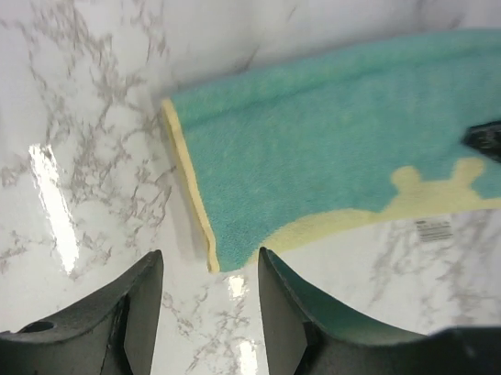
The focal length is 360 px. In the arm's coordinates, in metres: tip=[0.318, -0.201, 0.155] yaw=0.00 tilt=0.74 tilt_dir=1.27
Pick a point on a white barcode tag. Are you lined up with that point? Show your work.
White barcode tag: pixel (432, 228)
Spot straight below the gripper: (166, 208)
Offset right in the picture ≈ 0.259 m
Offset up in the picture ≈ -0.033 m
Picture right, in the arm's axes = (cos(yaw), sin(yaw)) = (cos(0.00), sin(0.00)) = (1.000, 0.000)
Picture up, in the arm's axes = (-sin(yaw), cos(yaw)) = (0.000, 1.000)
Move = offset right × picture right + offset up × picture up = 0.259 × (1.000, 0.000) + (-0.033) × (0.000, 1.000) = (0.259, -0.033) m
Target = tip + move = (0.318, -0.201) + (0.259, -0.033) = (0.577, -0.234) m
Distance to move = √(0.259² + (-0.033)²) = 0.261 m
Lined up (within 0.02 m)? 0.261 ≥ 0.02, so no
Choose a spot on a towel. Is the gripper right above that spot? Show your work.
Towel: pixel (304, 150)
Spot straight below the gripper: (166, 208)
Offset right in the picture ≈ 0.100 m
Offset up in the picture ≈ 0.043 m
Picture right, in the arm's axes = (cos(yaw), sin(yaw)) = (cos(0.00), sin(0.00)) = (1.000, 0.000)
Picture up, in the arm's axes = (-sin(yaw), cos(yaw)) = (0.000, 1.000)
Move = offset right × picture right + offset up × picture up = 0.100 × (1.000, 0.000) + 0.043 × (0.000, 1.000) = (0.100, 0.043) m
Target = tip + move = (0.318, -0.201) + (0.100, 0.043) = (0.418, -0.158) m
Distance to move = √(0.100² + 0.043²) = 0.109 m
Lined up (within 0.02 m)? 0.109 ≥ 0.02, so no
